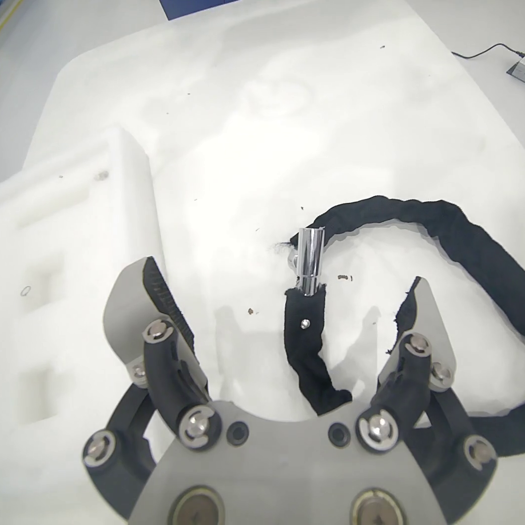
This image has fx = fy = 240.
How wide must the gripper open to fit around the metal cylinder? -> 2 cm.
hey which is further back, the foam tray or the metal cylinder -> The foam tray.
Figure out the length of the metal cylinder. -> 5 cm.
